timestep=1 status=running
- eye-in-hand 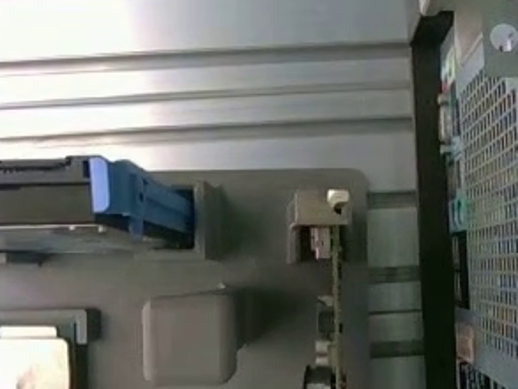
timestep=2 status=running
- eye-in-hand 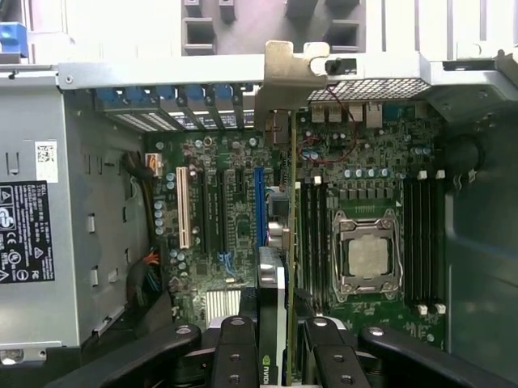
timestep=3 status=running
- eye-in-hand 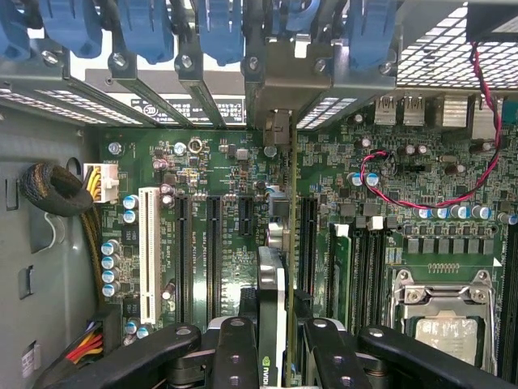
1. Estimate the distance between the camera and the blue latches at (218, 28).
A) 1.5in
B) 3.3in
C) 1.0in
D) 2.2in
B
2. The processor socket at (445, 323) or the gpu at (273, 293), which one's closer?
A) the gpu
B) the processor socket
A
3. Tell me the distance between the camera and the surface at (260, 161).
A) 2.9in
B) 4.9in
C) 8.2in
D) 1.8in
C
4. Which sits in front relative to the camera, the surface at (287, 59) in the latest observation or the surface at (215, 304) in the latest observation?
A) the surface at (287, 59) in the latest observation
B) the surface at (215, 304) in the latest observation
A
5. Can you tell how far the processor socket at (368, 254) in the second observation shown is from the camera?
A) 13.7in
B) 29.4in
A
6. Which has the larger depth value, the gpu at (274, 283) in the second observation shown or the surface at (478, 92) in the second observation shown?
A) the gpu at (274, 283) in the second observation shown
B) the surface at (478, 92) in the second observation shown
B
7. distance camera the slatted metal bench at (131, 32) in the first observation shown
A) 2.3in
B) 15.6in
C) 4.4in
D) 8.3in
B
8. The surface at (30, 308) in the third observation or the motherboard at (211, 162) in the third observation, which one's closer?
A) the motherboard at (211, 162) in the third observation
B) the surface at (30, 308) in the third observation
B
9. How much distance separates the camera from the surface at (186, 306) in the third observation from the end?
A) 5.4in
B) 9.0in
B
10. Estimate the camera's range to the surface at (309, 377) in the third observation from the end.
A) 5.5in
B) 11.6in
B
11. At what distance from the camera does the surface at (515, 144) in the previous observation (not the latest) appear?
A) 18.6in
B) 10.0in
B
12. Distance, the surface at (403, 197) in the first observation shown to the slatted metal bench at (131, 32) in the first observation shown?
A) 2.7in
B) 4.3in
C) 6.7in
C
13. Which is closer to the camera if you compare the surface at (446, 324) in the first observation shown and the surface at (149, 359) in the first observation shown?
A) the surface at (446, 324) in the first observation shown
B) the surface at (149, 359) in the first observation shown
B
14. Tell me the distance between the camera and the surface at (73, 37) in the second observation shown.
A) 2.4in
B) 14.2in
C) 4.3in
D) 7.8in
B
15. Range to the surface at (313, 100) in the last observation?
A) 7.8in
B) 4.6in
B
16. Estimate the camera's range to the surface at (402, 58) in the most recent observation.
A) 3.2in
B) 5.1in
B
